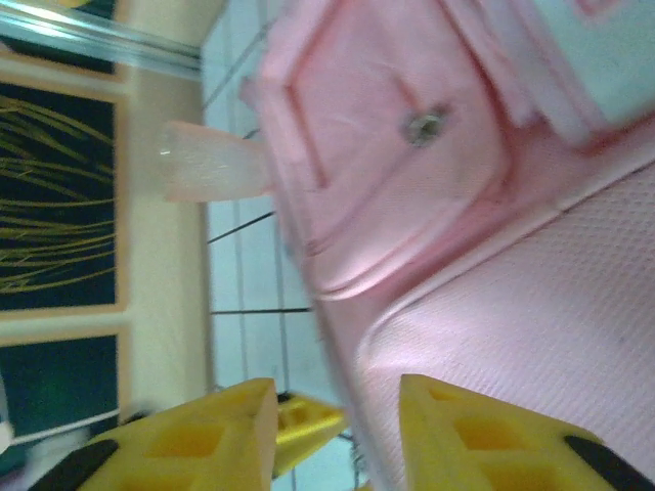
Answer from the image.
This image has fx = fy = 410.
The estimated depth of the pink fabric at (513,307) from the camera is 4.5 inches.
The distance from the camera to the surface at (631,50) comes out to 3.6 inches.
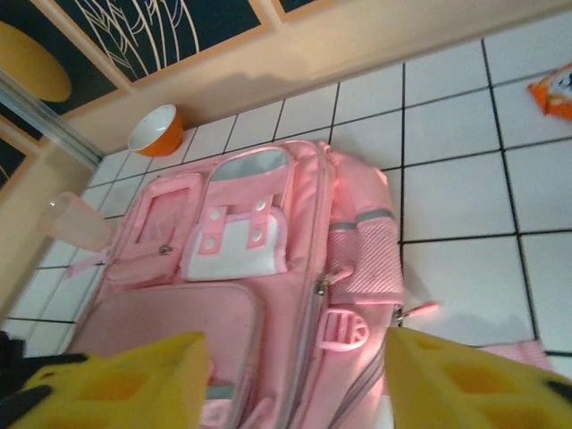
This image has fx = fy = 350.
The estimated depth of the bag at (223,268) from the camera is 13.2 inches.
The distance from the camera to the surface at (381,75) comes out to 20.3 inches.
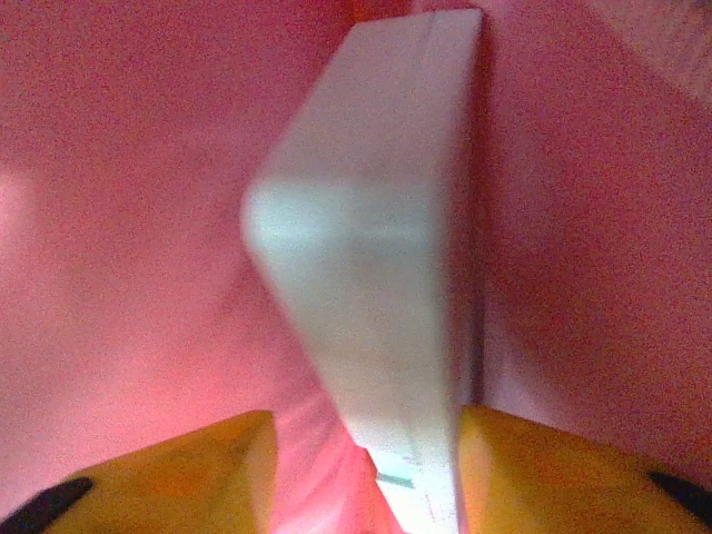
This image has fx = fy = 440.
The estimated depth of the surface at (421,354) from the camera is 3.2 inches.
The distance from the camera to the surface at (334,300) comes out to 2.9 inches.
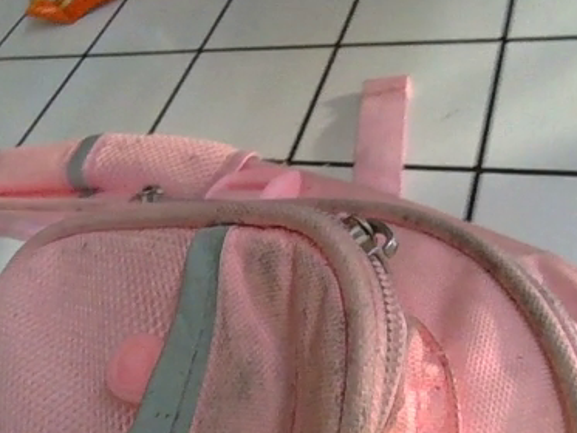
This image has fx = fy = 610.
The estimated depth of the surface at (537,16) from the camera is 13.9 inches.
The distance from the camera to the surface at (98,276) comes out to 6.0 inches.
